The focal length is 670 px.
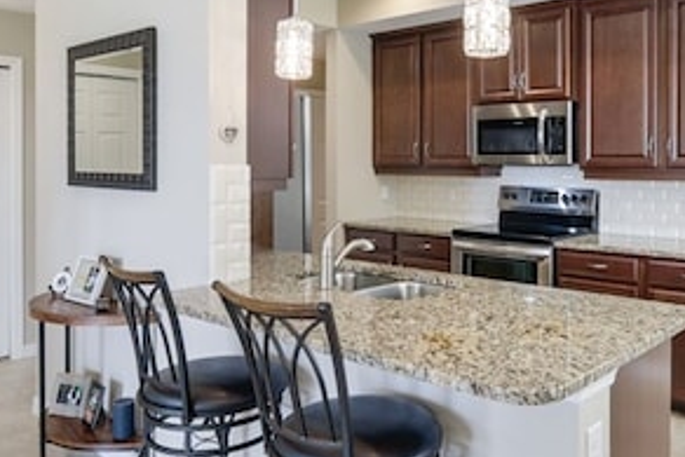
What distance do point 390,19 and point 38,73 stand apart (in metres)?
2.38

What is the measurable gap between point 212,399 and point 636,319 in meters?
1.33

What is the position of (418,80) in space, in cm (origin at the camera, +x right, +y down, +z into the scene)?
(60, -114, 503)

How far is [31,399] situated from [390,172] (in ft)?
9.46

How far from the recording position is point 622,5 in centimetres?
385

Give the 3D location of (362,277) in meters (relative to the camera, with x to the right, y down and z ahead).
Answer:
(0.10, 0.20, 2.95)

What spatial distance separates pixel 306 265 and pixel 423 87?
2.37m

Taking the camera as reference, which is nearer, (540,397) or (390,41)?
(540,397)

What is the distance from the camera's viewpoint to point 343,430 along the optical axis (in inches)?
63.6

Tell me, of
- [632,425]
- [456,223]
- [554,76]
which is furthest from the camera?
[456,223]

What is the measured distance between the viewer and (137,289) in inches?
96.1

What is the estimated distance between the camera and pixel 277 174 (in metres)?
3.07

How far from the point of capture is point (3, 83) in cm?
504

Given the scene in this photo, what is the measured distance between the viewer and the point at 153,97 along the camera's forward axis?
9.77 ft

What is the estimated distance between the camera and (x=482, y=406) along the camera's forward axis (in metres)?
1.84

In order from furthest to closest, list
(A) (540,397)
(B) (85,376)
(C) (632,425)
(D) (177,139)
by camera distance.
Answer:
(B) (85,376) > (D) (177,139) > (C) (632,425) > (A) (540,397)

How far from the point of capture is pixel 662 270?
358cm

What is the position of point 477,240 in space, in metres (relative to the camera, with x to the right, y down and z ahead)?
(0.90, 0.07, 4.36)

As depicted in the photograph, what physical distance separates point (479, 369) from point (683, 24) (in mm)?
3019

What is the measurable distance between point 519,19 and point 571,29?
0.39 metres

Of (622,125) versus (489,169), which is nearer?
(622,125)

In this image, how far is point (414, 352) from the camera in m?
1.73

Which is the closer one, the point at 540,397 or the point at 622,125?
the point at 540,397
